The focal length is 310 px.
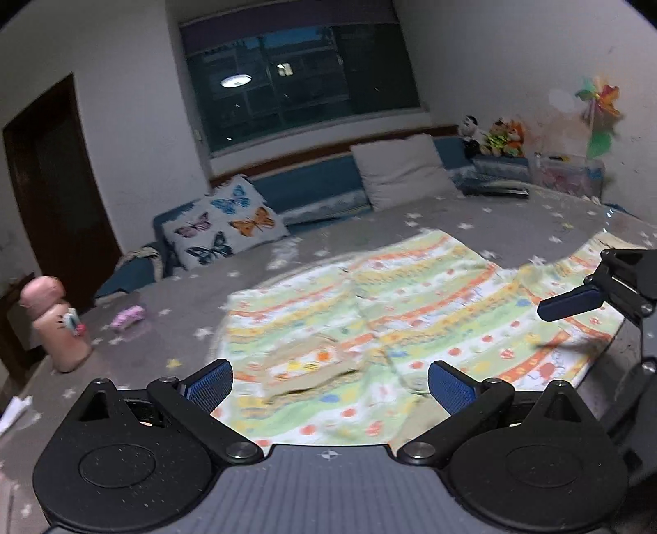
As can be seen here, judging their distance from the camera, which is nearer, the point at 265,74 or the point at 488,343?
the point at 488,343

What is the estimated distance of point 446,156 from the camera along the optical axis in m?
1.978

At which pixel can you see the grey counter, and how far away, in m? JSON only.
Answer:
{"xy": [513, 218], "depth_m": 0.472}

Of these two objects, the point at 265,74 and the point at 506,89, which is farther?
the point at 265,74

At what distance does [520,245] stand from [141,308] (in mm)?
617

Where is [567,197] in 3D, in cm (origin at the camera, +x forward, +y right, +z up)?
(52.2, 54.1, 21.0)

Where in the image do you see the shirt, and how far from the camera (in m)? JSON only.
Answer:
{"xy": [370, 312], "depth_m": 0.324}

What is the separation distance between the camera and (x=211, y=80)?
6.968 ft

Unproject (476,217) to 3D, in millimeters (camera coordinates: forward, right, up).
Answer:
(509, 268, 132)

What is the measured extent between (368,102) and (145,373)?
9.796 feet

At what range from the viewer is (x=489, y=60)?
1.526 meters

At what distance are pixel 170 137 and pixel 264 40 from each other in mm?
1405

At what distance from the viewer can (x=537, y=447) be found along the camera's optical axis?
5.1 centimetres

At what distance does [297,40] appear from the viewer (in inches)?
84.01

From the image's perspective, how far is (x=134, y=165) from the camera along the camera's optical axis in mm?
1658

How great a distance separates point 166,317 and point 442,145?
7.089 ft

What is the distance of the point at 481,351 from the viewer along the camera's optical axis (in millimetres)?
229

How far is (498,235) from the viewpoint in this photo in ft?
1.394
